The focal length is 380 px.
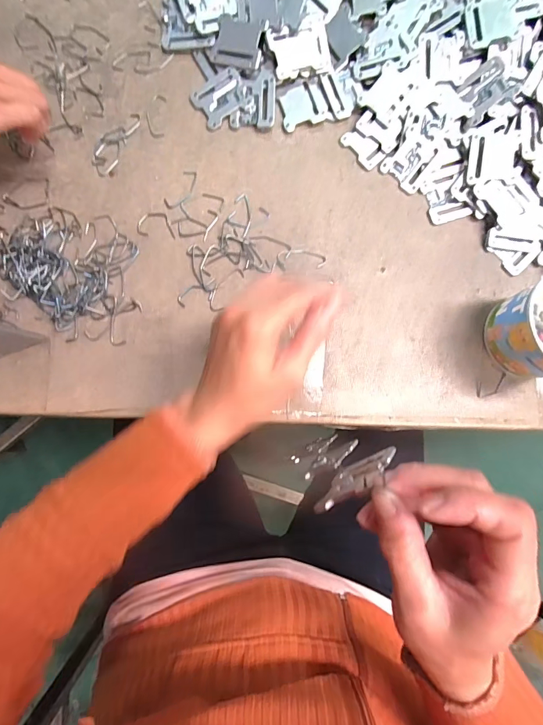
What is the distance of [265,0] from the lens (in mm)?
369

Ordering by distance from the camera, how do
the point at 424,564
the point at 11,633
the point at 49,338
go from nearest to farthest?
the point at 424,564
the point at 11,633
the point at 49,338

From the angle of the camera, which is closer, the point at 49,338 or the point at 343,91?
the point at 49,338

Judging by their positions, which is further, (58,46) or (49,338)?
(58,46)

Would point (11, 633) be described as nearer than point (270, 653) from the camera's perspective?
Yes

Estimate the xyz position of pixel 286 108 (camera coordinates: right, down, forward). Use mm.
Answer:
(15, -251, 378)

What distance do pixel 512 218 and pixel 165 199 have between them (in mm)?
335

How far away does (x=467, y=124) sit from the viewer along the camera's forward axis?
0.38 metres

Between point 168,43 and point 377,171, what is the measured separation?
24.3cm

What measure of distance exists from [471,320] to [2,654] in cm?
42.6

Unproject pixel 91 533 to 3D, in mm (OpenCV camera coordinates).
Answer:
(-109, 103, 232)

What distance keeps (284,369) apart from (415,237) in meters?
0.23

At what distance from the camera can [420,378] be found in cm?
36.1

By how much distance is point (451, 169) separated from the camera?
38.0cm

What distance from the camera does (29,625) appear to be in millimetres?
222

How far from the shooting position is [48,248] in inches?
13.77

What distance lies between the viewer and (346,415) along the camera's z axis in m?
0.35

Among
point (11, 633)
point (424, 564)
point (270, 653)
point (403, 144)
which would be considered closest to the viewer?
point (424, 564)

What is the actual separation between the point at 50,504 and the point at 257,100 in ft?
1.28

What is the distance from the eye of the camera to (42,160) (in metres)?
0.36

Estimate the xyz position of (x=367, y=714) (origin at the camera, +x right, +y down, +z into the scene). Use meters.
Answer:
(0.054, 0.199, 0.217)

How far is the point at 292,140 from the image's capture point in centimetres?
37.9

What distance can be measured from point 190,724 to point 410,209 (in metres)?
0.43
